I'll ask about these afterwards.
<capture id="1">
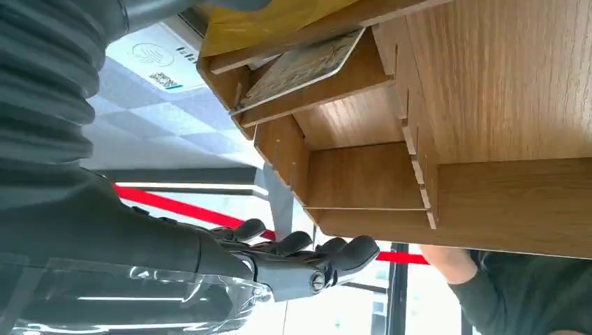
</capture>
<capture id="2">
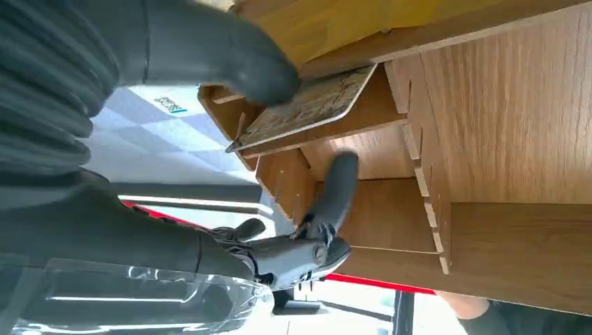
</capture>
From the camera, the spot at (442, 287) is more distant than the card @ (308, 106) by 8 centimeters.
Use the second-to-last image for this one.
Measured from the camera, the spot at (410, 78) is 15 centimeters away.
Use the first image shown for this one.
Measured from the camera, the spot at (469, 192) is 21 centimeters away.
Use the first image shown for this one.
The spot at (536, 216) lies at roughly 18 centimeters from the camera.
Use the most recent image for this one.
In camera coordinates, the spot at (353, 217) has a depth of 22 centimeters.
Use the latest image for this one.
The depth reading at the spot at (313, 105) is 11 centimeters.
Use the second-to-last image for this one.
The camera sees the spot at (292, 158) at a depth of 24 centimeters.
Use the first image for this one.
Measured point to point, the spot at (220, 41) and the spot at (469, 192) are 19 centimeters apart.
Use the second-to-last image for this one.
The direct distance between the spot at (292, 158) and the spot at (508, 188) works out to 15 centimeters.
